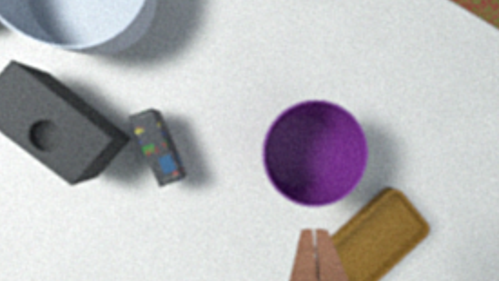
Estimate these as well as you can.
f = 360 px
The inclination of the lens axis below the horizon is 88°.
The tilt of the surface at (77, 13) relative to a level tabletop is 0°.
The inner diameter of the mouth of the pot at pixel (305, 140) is 10 centimetres.
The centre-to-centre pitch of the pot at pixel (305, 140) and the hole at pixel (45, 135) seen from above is 24 centimetres.
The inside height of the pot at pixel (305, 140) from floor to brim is 8 centimetres.
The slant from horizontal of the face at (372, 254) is 1°.
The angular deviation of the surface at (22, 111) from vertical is 90°.
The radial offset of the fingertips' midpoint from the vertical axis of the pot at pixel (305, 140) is 5 centimetres.
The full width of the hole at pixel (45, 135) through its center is 3 centimetres.
